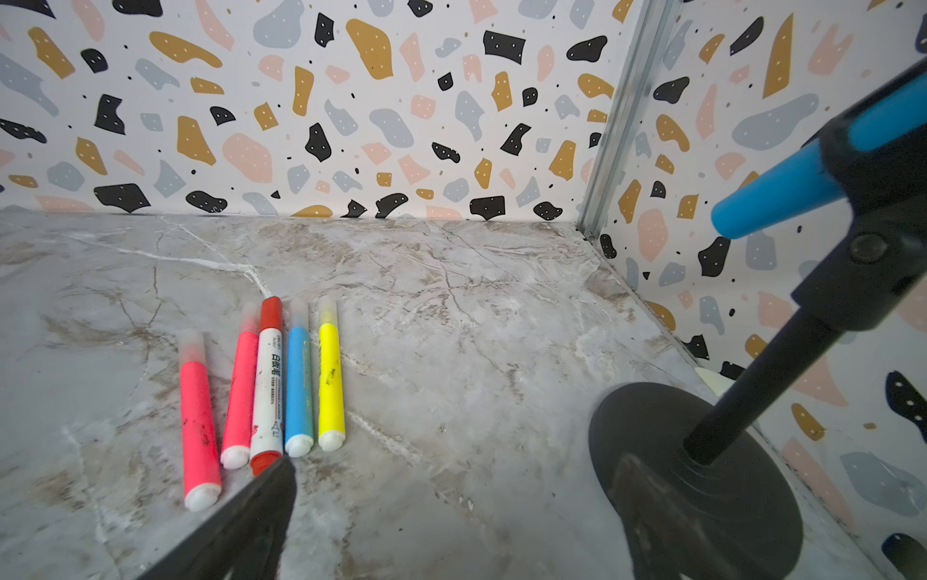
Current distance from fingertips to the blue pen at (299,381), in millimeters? 167 millimeters.
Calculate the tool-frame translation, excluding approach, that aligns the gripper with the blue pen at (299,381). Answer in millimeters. Left 109 millimeters, down 64 millimeters.
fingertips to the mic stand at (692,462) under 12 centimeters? No.
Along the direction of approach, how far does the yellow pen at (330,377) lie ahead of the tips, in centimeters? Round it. 11 centimeters.
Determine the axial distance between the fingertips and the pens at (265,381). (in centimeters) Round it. 11 centimeters.
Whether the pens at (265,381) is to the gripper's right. No.
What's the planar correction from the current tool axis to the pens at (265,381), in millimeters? Left 130 millimeters, down 61 millimeters.
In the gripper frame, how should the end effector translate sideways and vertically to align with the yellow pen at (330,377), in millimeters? Left 90 millimeters, down 65 millimeters.
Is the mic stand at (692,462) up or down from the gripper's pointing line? Down.
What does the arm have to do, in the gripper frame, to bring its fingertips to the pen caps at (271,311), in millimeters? Left 156 millimeters, down 49 millimeters, forward 169 millimeters.
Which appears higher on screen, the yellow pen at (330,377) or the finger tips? The yellow pen at (330,377).
